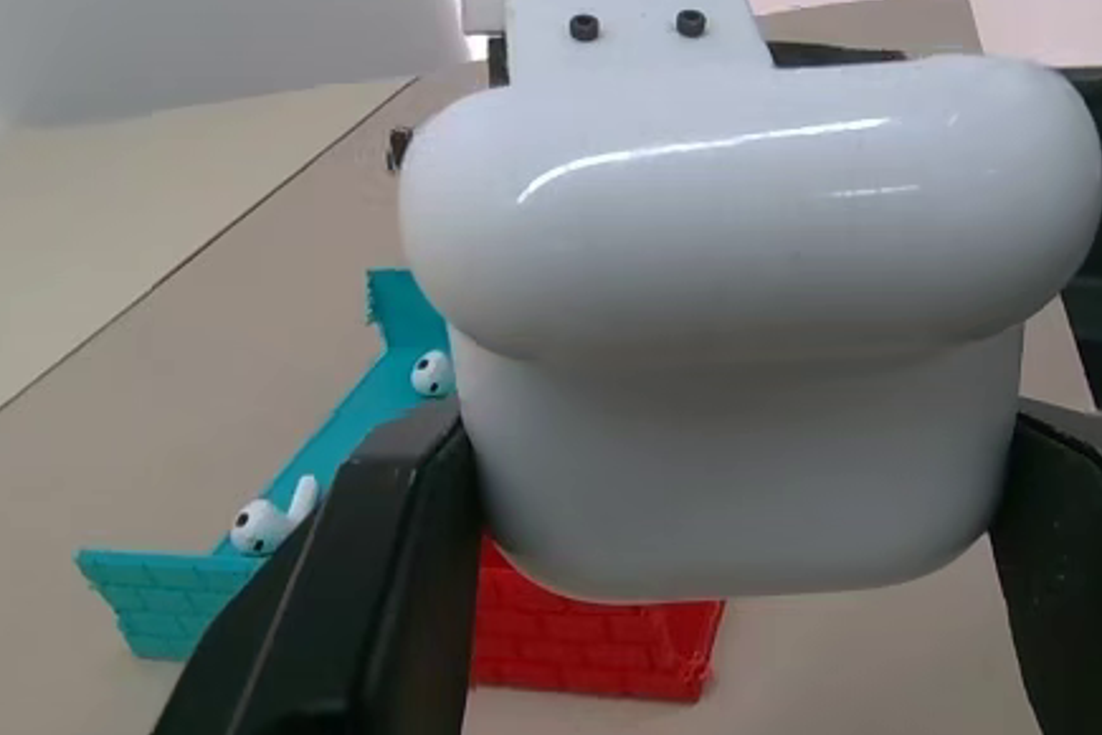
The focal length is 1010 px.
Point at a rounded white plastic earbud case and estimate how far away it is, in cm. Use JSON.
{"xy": [751, 335], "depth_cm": 7.2}
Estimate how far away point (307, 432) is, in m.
0.318
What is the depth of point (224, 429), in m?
0.329
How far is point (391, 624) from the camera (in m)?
0.064
